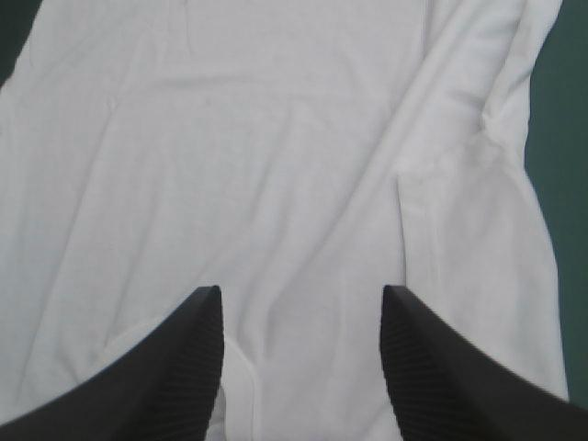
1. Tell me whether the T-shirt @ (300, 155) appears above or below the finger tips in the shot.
Above
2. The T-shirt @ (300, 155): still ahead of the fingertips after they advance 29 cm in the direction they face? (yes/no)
No
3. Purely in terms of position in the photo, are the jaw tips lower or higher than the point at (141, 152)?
Lower
